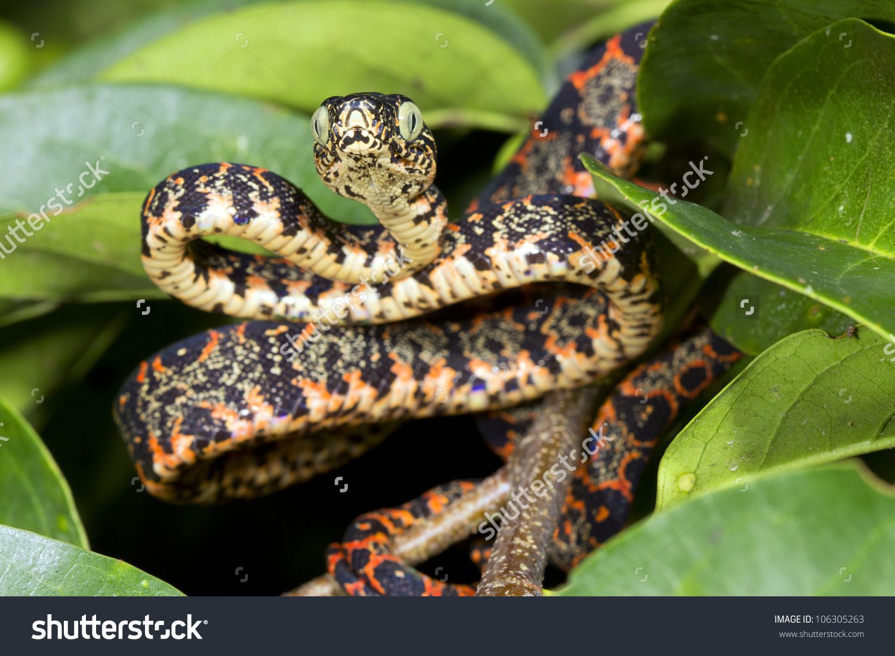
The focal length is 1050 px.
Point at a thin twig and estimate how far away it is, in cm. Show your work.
Location: (429, 532)
Edges: (284, 596), (508, 489)
Apparent span = √((508 - 284)² + (596 - 489)²) = 248 px
Physical span ≈ 3.6 cm
Distance from the camera = focal length · physical span / apparent span = 1050 · 3.6 / 248 = 15.2 cm
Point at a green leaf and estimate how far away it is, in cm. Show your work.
Location: (769, 314)
Edges: (715, 311), (853, 319)
Apparent span = √((853 - 715)² + (319 - 311)²) = 138 px
Physical span ≈ 1.7 cm
Distance from the camera = focal length · physical span / apparent span = 1050 · 1.7 / 138 = 12.9 cm
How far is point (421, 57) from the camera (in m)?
0.171
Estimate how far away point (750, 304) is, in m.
0.131
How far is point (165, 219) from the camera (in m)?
0.123
